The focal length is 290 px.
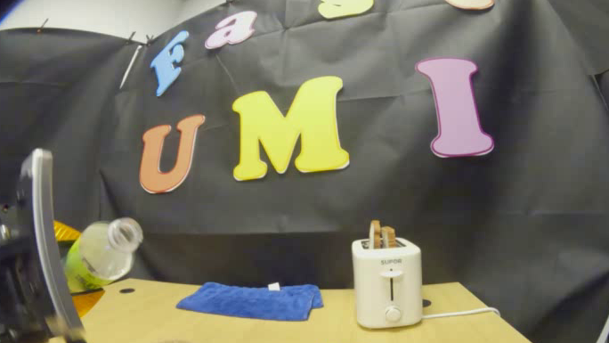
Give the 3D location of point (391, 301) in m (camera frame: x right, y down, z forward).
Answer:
(0.148, 0.245, 0.435)

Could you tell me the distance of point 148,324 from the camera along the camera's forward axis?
48.9 cm

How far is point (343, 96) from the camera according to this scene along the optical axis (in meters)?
0.80

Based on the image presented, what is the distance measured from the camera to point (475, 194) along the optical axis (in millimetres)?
620

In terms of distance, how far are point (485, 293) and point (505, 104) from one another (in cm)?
56.1

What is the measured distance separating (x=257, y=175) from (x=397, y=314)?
58.8cm

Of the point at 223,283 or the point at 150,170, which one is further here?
the point at 150,170

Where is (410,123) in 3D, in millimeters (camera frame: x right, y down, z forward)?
(257, -148, 693)

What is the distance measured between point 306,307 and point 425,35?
90.3 cm

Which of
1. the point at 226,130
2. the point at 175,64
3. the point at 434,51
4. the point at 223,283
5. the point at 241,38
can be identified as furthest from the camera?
the point at 175,64

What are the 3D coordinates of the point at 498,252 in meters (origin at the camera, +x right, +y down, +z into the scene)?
(0.479, 0.199, 0.583)

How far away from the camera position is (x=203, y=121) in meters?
1.00

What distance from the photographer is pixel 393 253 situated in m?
0.46

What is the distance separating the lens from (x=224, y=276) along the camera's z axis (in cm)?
83.8

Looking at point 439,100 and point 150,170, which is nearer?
point 439,100

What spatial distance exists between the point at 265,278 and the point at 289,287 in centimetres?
8.9

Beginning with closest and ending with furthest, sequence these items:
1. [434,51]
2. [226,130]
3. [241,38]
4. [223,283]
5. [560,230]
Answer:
[560,230] < [434,51] < [223,283] < [226,130] < [241,38]

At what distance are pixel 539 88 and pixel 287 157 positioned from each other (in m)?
0.74

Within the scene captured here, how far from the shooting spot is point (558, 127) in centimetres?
53.2

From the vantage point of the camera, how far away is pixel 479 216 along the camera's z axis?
615 mm

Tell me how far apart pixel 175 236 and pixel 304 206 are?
0.49 metres

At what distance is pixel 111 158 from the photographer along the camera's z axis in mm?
1196

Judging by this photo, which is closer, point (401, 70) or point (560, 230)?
point (560, 230)
